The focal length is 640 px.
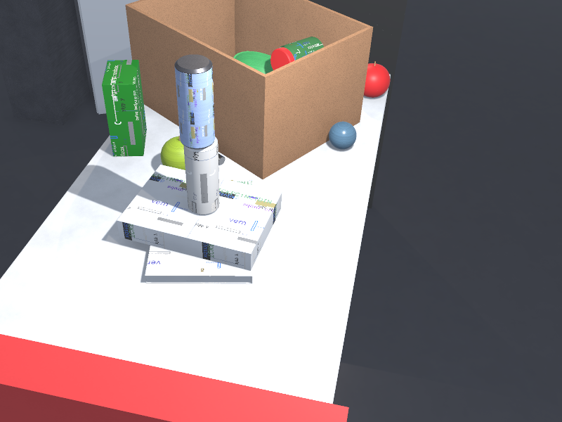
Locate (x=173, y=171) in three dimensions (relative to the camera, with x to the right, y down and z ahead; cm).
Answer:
(-19.3, -7.1, 114.5)

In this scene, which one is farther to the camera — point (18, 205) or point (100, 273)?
point (18, 205)

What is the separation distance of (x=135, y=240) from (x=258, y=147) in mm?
292

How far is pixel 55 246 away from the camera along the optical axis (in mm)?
1069

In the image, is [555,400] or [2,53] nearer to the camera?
[555,400]

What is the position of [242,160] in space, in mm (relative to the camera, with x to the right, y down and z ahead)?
(-75, -98, 1247)

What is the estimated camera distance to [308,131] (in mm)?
1266

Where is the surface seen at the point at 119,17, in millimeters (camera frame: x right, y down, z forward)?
(-610, -733, 2418)

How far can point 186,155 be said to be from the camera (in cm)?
98.8

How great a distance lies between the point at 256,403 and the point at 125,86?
102.6 centimetres

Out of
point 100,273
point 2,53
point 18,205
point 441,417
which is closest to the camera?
point 100,273

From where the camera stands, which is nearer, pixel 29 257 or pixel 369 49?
pixel 29 257

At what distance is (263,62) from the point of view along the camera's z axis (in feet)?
4.358

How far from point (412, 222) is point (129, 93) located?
1291 millimetres

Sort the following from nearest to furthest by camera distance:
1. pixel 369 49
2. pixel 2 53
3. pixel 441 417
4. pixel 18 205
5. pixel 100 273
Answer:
pixel 100 273 < pixel 369 49 < pixel 441 417 < pixel 18 205 < pixel 2 53

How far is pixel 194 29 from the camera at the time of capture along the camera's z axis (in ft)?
4.754

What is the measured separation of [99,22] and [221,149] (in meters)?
1.388

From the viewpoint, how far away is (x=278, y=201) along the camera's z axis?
110.2cm

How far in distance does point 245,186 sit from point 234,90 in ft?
0.604

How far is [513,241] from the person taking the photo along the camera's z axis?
2.156 metres

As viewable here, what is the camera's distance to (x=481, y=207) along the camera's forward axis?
7.501 feet

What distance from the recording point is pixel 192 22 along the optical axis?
1433 mm

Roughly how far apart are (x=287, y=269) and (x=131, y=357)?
0.288 metres
